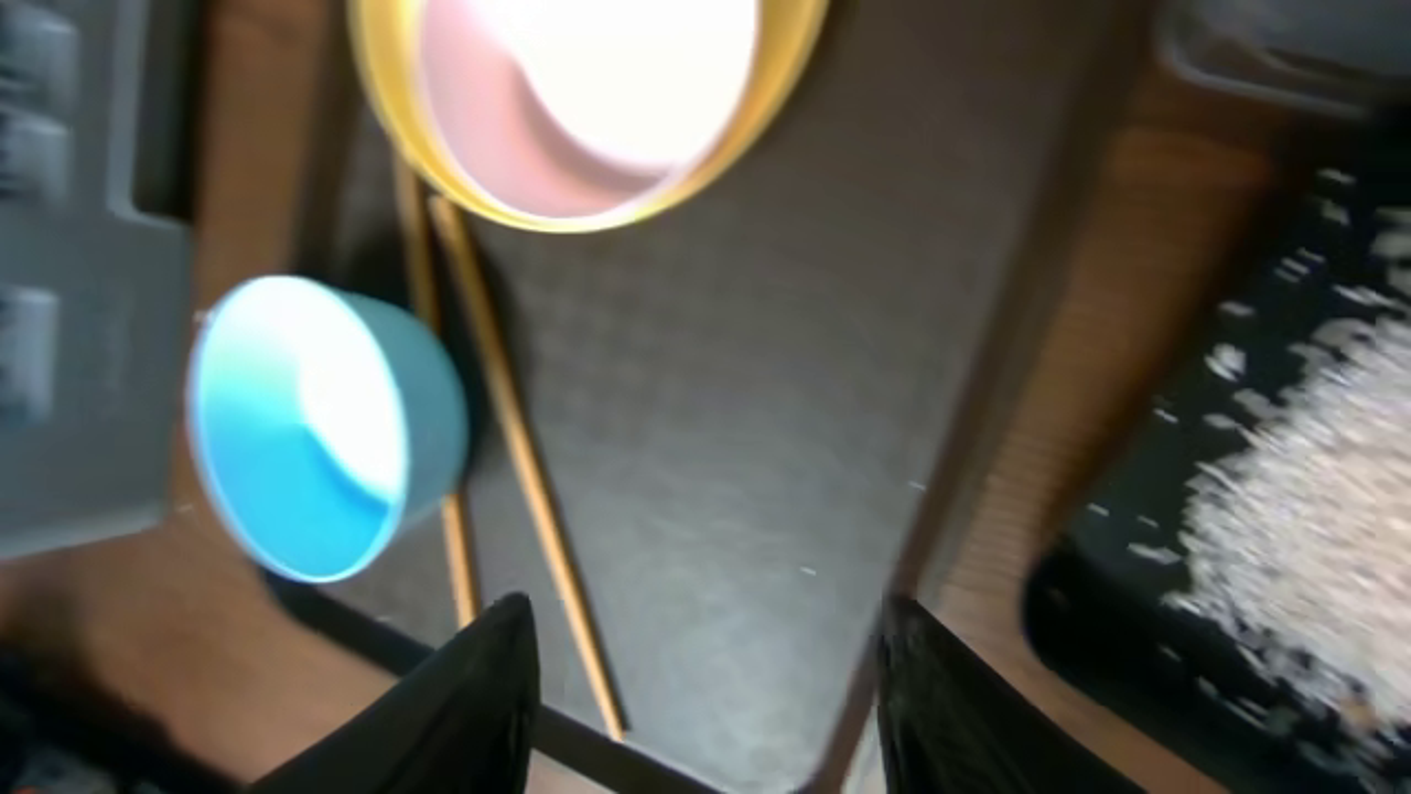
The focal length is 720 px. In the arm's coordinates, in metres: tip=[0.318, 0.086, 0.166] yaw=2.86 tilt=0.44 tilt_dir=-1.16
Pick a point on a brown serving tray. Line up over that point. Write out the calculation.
Brown serving tray: pixel (838, 378)
Where the gripper would land: (840, 446)
Error right in the image: about -0.001 m
Error up in the image: about 0.026 m
Image right, in the arm's axes = (cos(yaw), sin(yaw)) = (cos(2.86), sin(2.86)) = (-0.961, 0.278)
Image up, in the arm's axes = (-sin(yaw), cos(yaw)) = (-0.278, -0.961)
Move = error right * image right + error up * image up = -0.001 * (-0.961, 0.278) + 0.026 * (-0.278, -0.961) = (-0.006, -0.025) m
New position = tip + move = (0.318, 0.086) + (-0.006, -0.025) = (0.312, 0.061) m
Distance to move = sqrt((-0.006)^2 + (-0.025)^2) = 0.026 m
Lined up before the move (within 0.02 m)? 0.026 >= 0.02, so no
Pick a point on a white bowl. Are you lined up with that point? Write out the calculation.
White bowl: pixel (596, 80)
Where the gripper would land: (840, 446)
Error right in the image: about -0.094 m
Error up in the image: about 0.136 m
Image right, in the arm's axes = (cos(yaw), sin(yaw)) = (cos(2.86), sin(2.86)) = (-0.961, 0.278)
Image up, in the arm's axes = (-sin(yaw), cos(yaw)) = (-0.278, -0.961)
Move = error right * image right + error up * image up = -0.094 * (-0.961, 0.278) + 0.136 * (-0.278, -0.961) = (0.053, -0.157) m
New position = tip + move = (0.318, 0.086) + (0.053, -0.157) = (0.371, -0.071) m
Distance to move = sqrt(0.053^2 + (-0.157)^2) = 0.166 m
Lined up (within 0.02 m)? 0.166 >= 0.02, so no
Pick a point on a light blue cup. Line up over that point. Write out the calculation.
Light blue cup: pixel (309, 431)
Where the gripper would land: (840, 446)
Error right in the image: about -0.246 m
Error up in the image: about -0.007 m (as if seen from straight overhead; perspective puts the point's pixel above the landing spot)
Image right, in the arm's axes = (cos(yaw), sin(yaw)) = (cos(2.86), sin(2.86)) = (-0.961, 0.278)
Image up, in the arm's axes = (-sin(yaw), cos(yaw)) = (-0.278, -0.961)
Move = error right * image right + error up * image up = -0.246 * (-0.961, 0.278) + (-0.007) * (-0.278, -0.961) = (0.238, -0.062) m
New position = tip + move = (0.318, 0.086) + (0.238, -0.062) = (0.556, 0.024) m
Distance to move = sqrt(0.238^2 + (-0.062)^2) = 0.246 m
Lined up before the move (within 0.02 m)? 0.246 >= 0.02, so no
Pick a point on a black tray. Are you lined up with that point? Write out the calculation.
Black tray: pixel (1125, 618)
Where the gripper would land: (840, 446)
Error right in the image: about 0.097 m
Error up in the image: about -0.053 m
Image right, in the arm's axes = (cos(yaw), sin(yaw)) = (cos(2.86), sin(2.86)) = (-0.961, 0.278)
Image up, in the arm's axes = (-sin(yaw), cos(yaw)) = (-0.278, -0.961)
Move = error right * image right + error up * image up = 0.097 * (-0.961, 0.278) + (-0.053) * (-0.278, -0.961) = (-0.078, 0.078) m
New position = tip + move = (0.318, 0.086) + (-0.078, 0.078) = (0.240, 0.164) m
Distance to move = sqrt((-0.078)^2 + 0.078^2) = 0.110 m
Lined up (within 0.02 m)? 0.110 >= 0.02, so no
